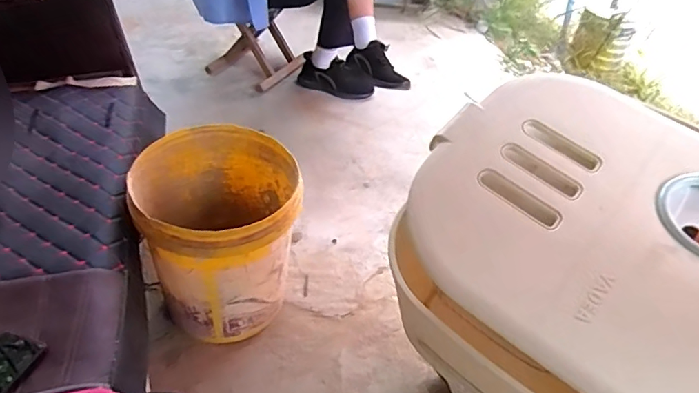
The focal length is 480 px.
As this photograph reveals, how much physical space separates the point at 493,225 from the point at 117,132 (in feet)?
2.844

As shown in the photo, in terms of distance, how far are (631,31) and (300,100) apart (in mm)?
1661

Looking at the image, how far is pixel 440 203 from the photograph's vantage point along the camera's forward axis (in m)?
0.404

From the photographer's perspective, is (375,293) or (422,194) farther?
(375,293)

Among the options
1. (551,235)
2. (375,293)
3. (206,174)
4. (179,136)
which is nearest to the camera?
(551,235)

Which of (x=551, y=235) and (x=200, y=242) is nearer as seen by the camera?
(x=551, y=235)

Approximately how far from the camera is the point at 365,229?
4.312ft

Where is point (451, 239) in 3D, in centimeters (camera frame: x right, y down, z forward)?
(8.3, 3.5, 39.1)

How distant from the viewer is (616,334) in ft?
1.117

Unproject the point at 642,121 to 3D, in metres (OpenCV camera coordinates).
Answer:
(0.275, -0.070, 0.452)

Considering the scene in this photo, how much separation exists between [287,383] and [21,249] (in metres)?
0.542

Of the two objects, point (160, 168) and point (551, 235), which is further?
point (160, 168)

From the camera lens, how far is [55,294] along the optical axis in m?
0.702

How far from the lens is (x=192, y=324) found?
3.241 ft

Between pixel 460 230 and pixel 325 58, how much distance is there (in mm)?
1470

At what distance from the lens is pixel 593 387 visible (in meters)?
0.329

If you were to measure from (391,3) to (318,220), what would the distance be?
152.8 centimetres

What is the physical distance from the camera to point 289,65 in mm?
1877

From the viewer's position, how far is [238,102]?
5.686 feet

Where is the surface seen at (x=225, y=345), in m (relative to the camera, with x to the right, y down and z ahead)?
(-0.267, 0.319, 1.035)

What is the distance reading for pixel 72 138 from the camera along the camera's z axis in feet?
3.199

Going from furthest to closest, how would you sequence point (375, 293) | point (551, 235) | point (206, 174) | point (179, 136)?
point (375, 293), point (206, 174), point (179, 136), point (551, 235)

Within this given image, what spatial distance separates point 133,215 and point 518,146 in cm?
64.6
